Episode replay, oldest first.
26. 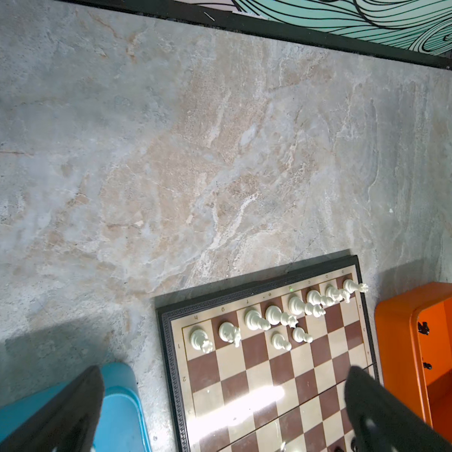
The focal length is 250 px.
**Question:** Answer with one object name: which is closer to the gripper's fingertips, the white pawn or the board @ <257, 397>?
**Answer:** The white pawn

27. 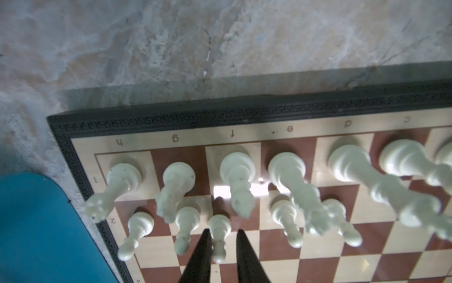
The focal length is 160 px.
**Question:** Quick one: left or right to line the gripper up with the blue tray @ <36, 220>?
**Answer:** Left

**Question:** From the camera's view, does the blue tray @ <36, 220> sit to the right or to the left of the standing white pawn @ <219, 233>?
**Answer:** Left

